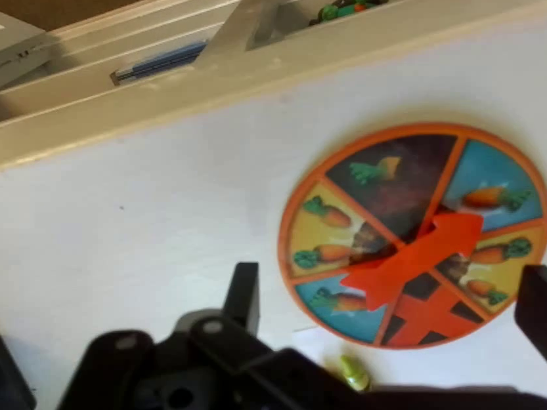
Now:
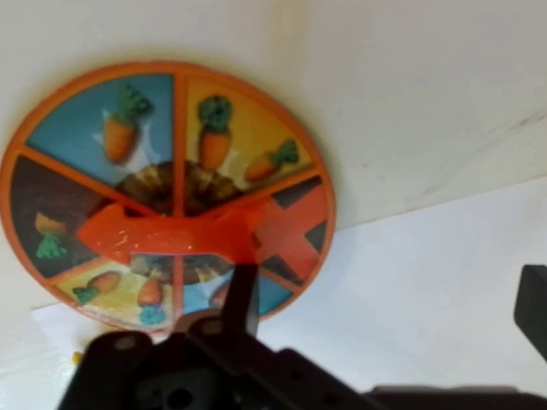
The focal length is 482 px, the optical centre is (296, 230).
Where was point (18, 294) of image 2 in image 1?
[287, 320]
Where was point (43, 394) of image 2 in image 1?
hidden
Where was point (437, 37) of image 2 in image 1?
out of view
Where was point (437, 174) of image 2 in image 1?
out of view
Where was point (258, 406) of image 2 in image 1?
on the gripper
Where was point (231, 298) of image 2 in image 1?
on the gripper
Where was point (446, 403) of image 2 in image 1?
on the gripper
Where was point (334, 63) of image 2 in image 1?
out of view
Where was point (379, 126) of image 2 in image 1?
out of view
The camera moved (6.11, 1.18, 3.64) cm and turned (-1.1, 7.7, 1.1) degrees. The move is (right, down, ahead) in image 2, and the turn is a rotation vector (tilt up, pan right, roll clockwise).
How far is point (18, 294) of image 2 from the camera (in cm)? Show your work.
In image 1: (287, 320)
Lens distortion: small
Corrected for the turn = (287, 320) rotated by (1.1, -7.7, -1.1) degrees = (223, 312)
Disparity in x = 223 - 18 = 205 px
Pixels from centre = 223 - 296 = -73 px
Depth = (focal length · move right - pixels from centre · move ahead) / disparity = (482 · 6.11 - (-73) · 3.64) / 205 = (2945.02 - (-265.72)) / 205 = 3210.74 / 205 = 15.7 cm
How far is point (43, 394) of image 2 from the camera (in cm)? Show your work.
In image 1: hidden, so can't triangulate
Estimated depth ≈ 18.6 cm
